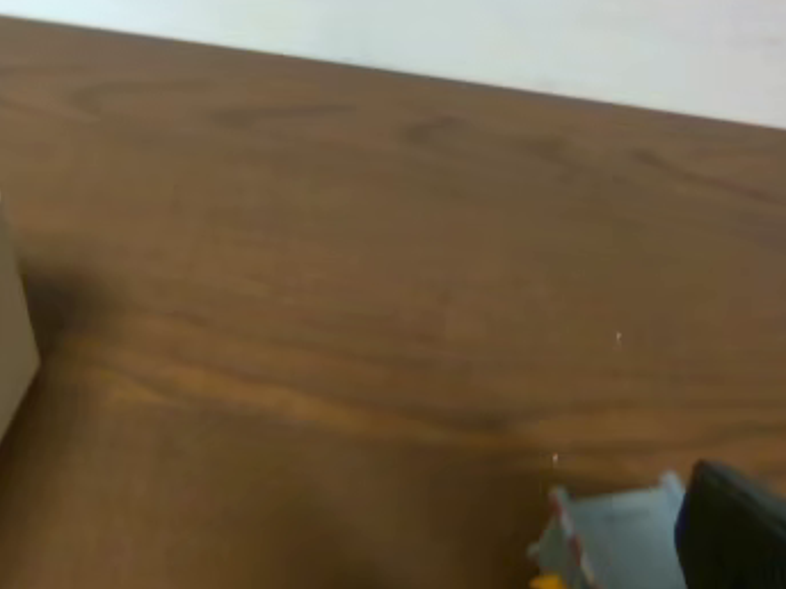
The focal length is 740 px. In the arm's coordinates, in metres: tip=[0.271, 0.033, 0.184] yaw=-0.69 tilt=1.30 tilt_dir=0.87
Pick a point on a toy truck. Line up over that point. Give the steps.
Toy truck: pixel (611, 578)
Going straight down, the gripper lands: below the image
Error right in the image ≈ 0.096 m
Error up in the image ≈ 0.058 m
Image right, in the arm's axes = (cos(yaw), sin(yaw)) = (cos(-0.69), sin(-0.69)) = (0.771, -0.637)
Image up, in the arm's axes = (-sin(yaw), cos(yaw)) = (0.637, 0.771)
Move = error right · image right + error up · image up = 0.096 · (0.771, -0.637) + 0.058 · (0.637, 0.771) = (0.111, -0.016) m
Goal = tip + move = (0.271, 0.033) + (0.111, -0.016) = (0.382, 0.017) m
Distance to move = √(0.111² + (-0.016)²) = 0.112 m
Lined up already (within 0.02 m)? 0.112 ≥ 0.02, so no
